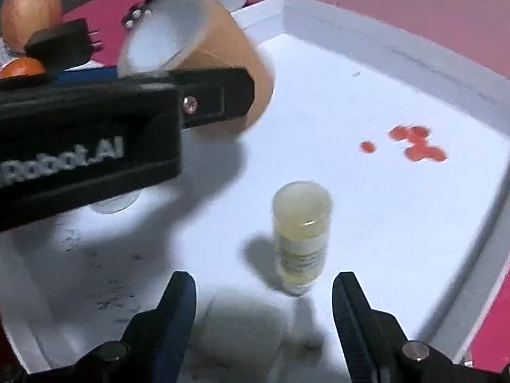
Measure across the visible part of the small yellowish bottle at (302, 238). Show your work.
Actual size ≈ 1.9 cm
Edge pixels: (273, 236), (328, 240)
Apparent size = √((328 − 273)² + (240 − 236)²) = 55 px
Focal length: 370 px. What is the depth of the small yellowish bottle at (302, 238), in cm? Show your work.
Distance from the camera = focal length × actual size ÷ apparent size = 370 × 1.9 ÷ 55 = 12.8 cm
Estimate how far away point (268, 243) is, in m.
0.182
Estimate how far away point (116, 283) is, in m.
0.168
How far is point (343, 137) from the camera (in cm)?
23.3
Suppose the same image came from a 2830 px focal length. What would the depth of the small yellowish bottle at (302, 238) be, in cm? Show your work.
Distance from the camera = focal length × actual size ÷ apparent size = 2830 × 1.9 ÷ 55 = 97.8 cm
